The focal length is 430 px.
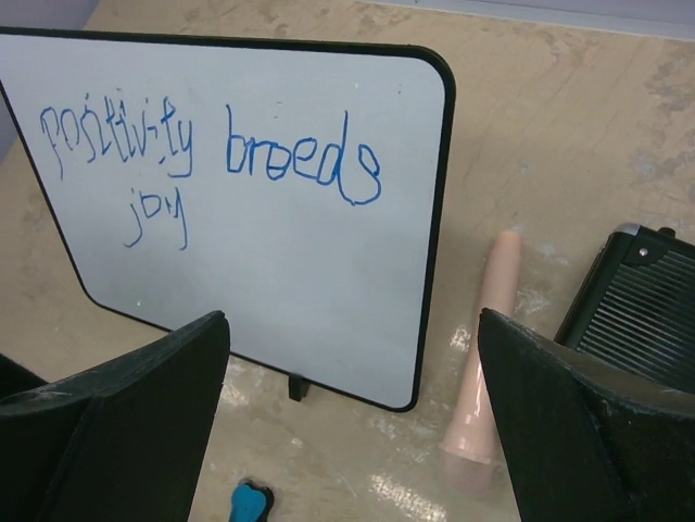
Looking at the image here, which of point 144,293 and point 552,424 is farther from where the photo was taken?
point 144,293

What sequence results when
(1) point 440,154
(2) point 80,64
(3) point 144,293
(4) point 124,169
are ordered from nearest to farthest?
(1) point 440,154 < (2) point 80,64 < (4) point 124,169 < (3) point 144,293

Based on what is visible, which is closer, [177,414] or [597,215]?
[177,414]

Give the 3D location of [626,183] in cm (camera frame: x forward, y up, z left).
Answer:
(40.9, 8.2, -26.1)

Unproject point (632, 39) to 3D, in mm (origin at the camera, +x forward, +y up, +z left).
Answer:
(446, 241, -292)

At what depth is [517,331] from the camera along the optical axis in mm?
117

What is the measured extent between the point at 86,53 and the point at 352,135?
0.23 metres

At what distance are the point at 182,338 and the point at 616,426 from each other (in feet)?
0.33

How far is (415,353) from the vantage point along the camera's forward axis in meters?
0.34

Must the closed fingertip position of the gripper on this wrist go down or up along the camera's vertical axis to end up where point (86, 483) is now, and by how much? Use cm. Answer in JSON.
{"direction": "down", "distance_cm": 1.9}

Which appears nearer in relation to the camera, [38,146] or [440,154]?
[440,154]

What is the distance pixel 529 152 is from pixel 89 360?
0.57m

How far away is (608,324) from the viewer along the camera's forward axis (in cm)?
32.5

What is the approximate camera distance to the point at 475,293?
16.59 inches

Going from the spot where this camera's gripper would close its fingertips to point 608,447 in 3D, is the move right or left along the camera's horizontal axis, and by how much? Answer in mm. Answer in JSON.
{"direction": "right", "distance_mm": 44}

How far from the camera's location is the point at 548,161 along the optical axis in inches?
17.18

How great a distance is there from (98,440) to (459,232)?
40.3cm

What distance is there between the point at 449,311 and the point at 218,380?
1.041 ft

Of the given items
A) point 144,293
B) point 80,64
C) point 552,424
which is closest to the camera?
point 552,424

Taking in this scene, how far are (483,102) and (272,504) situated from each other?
47.6cm

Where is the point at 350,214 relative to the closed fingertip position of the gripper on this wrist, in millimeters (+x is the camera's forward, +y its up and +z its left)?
(152, 55, 3)

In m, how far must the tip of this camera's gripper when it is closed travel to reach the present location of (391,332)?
0.20

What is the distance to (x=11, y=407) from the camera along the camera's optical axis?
0.07 m

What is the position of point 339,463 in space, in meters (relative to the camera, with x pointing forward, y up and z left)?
(0.413, -0.190, 0.016)

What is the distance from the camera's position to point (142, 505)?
91 mm

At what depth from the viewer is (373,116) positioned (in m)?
0.26

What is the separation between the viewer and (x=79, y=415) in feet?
0.23
